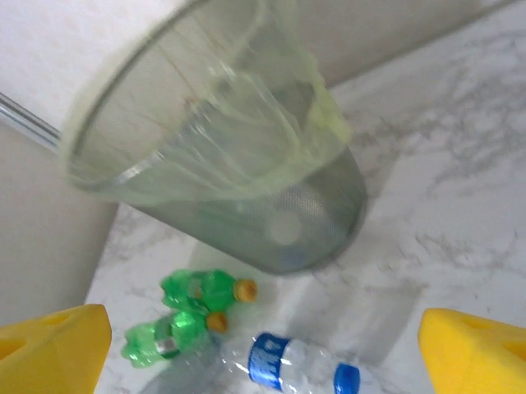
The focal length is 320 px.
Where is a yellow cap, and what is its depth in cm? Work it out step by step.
Pixel: (245, 289)
Edge pixels: (234, 290), (256, 290)
Size in pixels = 256 - 234 = 22 px
True size ≈ 3.0 cm
Distance = focal length · true size / size in pixels = 320 · 3.0 / 22 = 43.6 cm
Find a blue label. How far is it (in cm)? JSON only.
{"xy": [267, 350], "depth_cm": 34.8}
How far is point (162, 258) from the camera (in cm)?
63.3
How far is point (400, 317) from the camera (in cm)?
34.4
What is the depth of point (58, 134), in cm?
80.6
